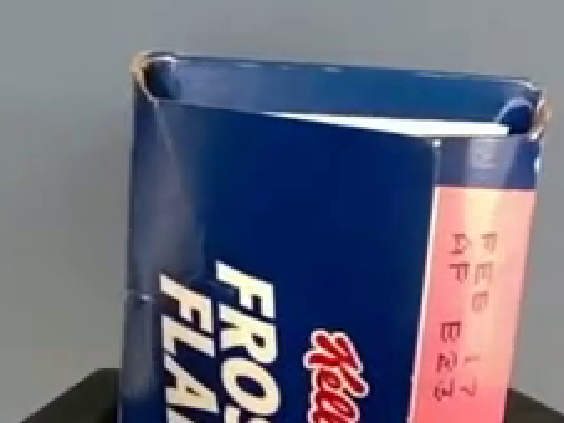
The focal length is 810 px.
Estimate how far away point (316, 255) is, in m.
0.076
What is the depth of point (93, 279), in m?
0.209
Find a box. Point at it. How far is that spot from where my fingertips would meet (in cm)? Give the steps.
Where the fingertips would meet: at (303, 419), depth ~ 10.9 cm
Box: at (326, 245), depth ~ 7.6 cm
Ahead = object depth - fingertip depth = 7.6 - 10.9 = -3.3 cm
Right of the fingertips ~ -0.1 cm
Down from the fingertips ~ -2.2 cm
Straight-line distance = sqrt(ahead**2 + right**2 + down**2) = sqrt((-3.3)**2 + (-0.1)**2 + (-2.2)**2) = 4.0 cm
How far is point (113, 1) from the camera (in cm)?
19.7
